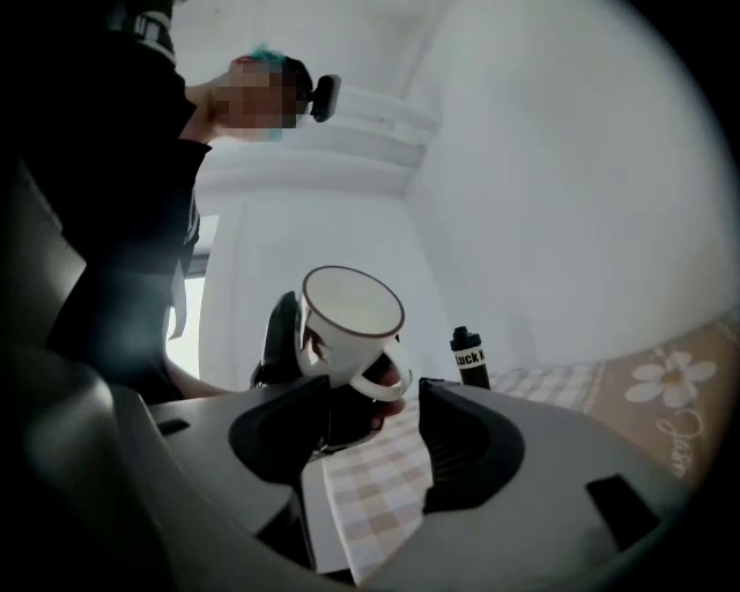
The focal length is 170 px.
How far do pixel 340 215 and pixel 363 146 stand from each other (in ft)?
1.254

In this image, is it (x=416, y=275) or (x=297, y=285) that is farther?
(x=416, y=275)

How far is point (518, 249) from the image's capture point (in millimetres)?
456

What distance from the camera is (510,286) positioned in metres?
0.498

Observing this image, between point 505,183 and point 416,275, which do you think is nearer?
point 505,183

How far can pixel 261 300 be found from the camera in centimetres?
60.4

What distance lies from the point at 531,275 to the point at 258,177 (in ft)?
4.203

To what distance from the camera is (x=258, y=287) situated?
617 millimetres

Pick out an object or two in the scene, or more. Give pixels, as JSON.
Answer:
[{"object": "cup", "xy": [346, 319]}]

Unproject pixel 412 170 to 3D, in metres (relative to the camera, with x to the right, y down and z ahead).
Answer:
(0.244, -0.727, 0.901)

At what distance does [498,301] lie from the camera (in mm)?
547

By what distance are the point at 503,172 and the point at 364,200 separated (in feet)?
2.385

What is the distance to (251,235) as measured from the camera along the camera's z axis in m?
0.684

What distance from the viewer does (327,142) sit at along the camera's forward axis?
2.225 feet

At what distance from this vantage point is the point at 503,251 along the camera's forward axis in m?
0.509

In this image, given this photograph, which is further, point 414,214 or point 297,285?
point 414,214

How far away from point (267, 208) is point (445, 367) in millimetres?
1148

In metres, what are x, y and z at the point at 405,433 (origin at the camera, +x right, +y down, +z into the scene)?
(0.082, 0.338, 0.348)
